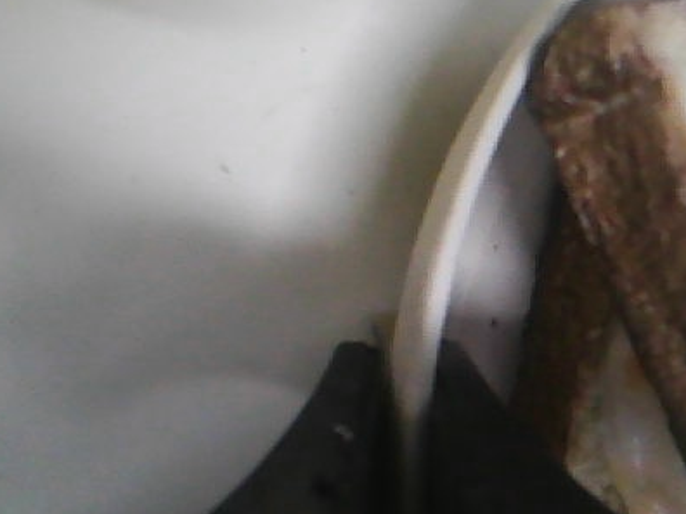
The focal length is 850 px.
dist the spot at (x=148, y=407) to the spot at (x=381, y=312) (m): 0.044
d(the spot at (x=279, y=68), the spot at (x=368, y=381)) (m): 0.056
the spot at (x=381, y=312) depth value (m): 0.150
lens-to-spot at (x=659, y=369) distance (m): 0.120
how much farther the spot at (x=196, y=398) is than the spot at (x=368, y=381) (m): 0.021
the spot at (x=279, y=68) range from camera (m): 0.137
